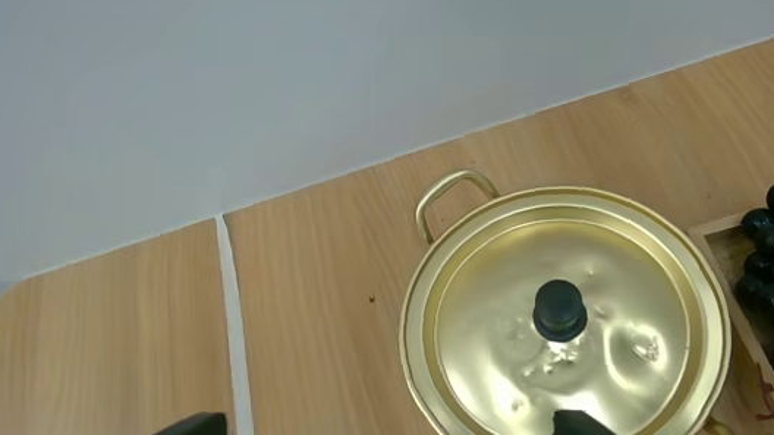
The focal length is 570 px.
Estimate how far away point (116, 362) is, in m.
0.43
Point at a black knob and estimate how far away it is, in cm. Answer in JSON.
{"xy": [560, 315], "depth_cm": 27.4}
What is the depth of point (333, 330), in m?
0.41
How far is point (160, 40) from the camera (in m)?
0.32
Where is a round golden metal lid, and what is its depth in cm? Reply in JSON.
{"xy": [644, 366], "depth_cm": 28.4}
